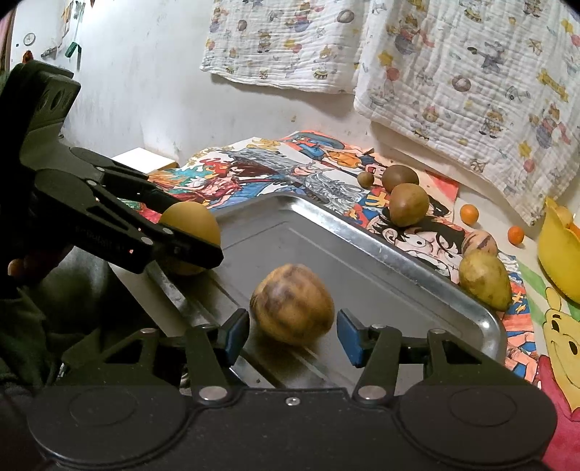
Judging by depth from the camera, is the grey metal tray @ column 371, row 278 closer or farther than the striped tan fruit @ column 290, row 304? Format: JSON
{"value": "farther"}

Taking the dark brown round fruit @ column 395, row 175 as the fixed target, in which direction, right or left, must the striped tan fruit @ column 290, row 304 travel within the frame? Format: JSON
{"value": "right"}

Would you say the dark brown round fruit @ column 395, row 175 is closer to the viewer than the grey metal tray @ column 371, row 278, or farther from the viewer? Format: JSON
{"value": "farther"}

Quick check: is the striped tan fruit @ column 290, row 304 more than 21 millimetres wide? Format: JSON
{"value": true}

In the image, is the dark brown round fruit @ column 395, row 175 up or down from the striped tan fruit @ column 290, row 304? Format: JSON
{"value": "up"}

